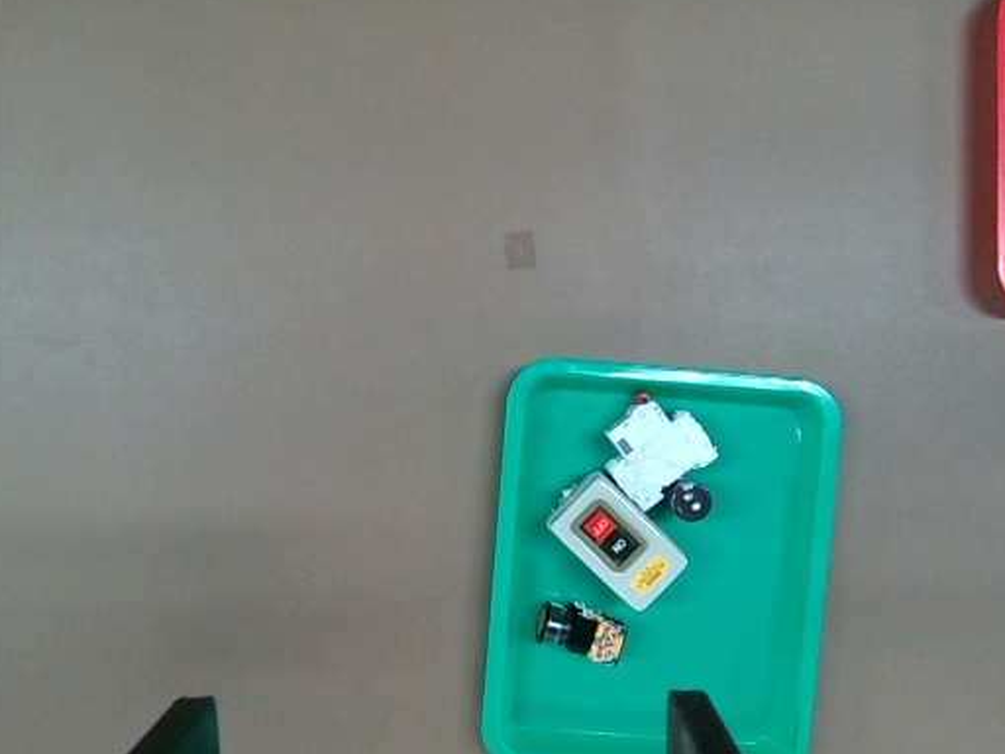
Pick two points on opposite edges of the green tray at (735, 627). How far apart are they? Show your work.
True span ≈ 26.4 cm
Edge pixels: (496, 561), (824, 588)
Apparent span = √((824 − 496)² + (588 − 561)²) = 329 px
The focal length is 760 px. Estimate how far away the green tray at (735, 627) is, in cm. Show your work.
Distance = focal length × true span / apparent span = 760 × 26.4 / 329 = 61.0 cm
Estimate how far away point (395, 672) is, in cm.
62.8
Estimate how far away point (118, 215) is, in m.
0.611
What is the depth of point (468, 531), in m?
0.622
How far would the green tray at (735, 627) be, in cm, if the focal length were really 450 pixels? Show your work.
Distance = focal length × true span / apparent span = 450 × 26.4 / 329 = 36.1 cm
